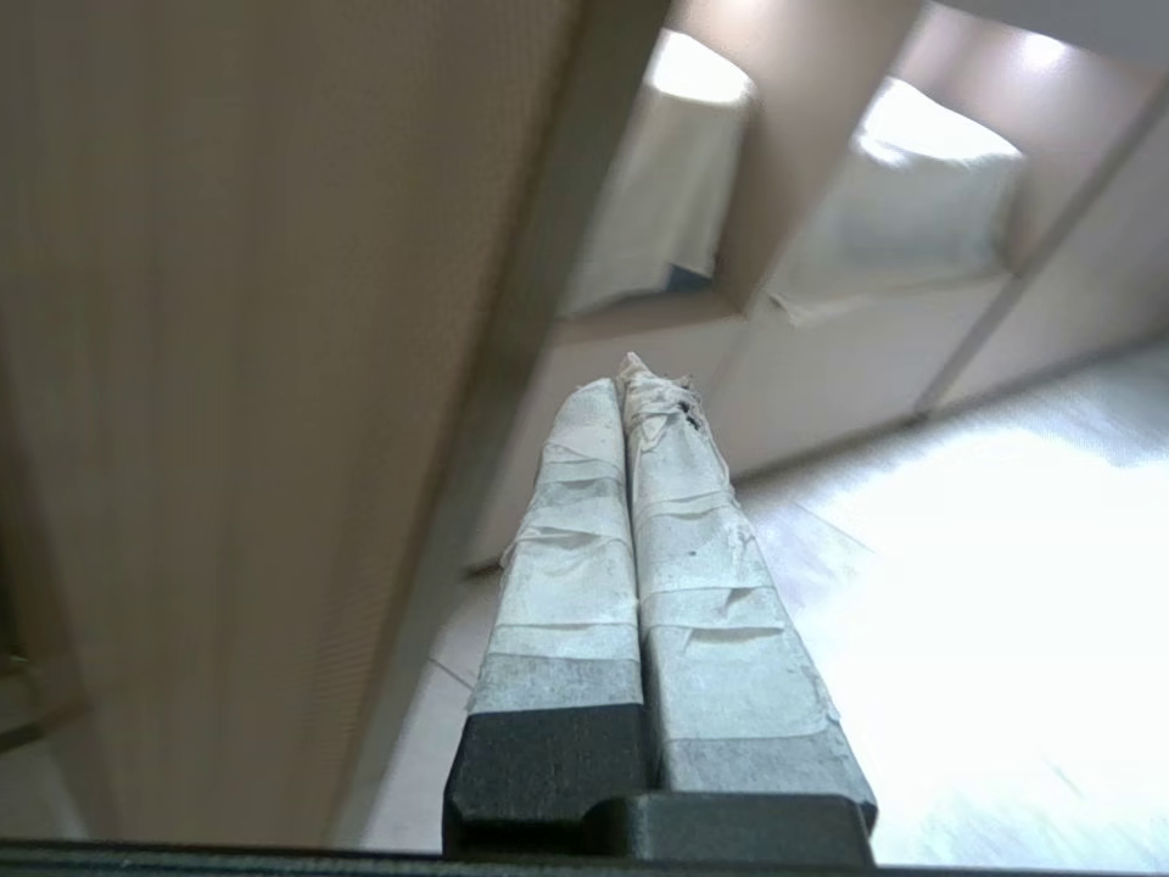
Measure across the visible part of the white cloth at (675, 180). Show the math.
Physical span ≈ 29.7 cm
Endpoints: (636, 291), (720, 57)
Span in the image = √((720 - 636)² + (291 - 57)²) = 249 px
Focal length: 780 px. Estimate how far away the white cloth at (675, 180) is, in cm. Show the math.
Depth = focal length × physical span / span in the image = 780 × 29.7 / 249 = 93.0 cm
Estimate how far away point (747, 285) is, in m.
1.072
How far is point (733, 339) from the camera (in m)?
1.130
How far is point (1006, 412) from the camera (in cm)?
221.3
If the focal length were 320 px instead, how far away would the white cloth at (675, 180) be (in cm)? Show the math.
Depth = focal length × physical span / span in the image = 320 × 29.7 / 249 = 38.2 cm
